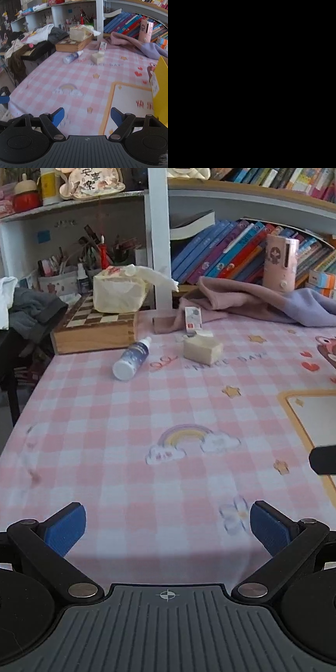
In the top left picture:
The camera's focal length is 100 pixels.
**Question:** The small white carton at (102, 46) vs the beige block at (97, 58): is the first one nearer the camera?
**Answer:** no

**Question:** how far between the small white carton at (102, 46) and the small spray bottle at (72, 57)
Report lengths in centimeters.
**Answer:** 18.4 centimeters

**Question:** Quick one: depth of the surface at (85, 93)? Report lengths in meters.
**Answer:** 0.301 meters

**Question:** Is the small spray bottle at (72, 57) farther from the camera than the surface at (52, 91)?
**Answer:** yes

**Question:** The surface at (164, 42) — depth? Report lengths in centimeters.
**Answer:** 41.8 centimeters

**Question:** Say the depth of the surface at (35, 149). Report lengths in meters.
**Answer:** 0.040 meters

